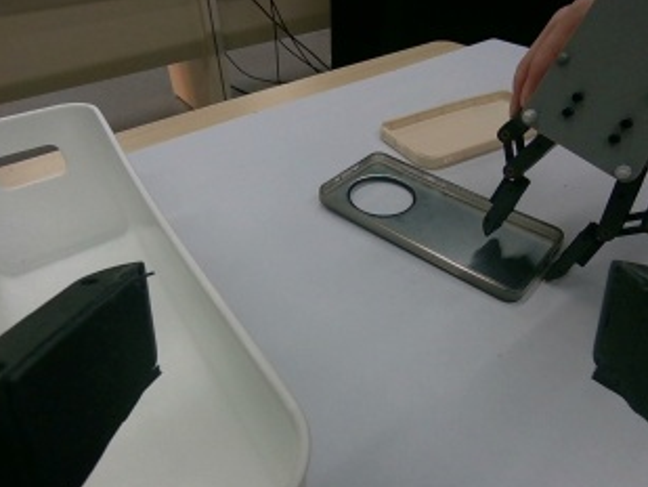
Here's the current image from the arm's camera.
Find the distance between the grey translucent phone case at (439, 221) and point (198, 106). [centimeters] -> 189cm.
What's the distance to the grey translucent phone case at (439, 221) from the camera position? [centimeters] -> 34cm.
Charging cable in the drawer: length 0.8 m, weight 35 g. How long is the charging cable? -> 0.8 m
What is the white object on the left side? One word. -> Tray
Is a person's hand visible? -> Yes, part of a hand is visible at the top right.
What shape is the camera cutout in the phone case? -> A circle
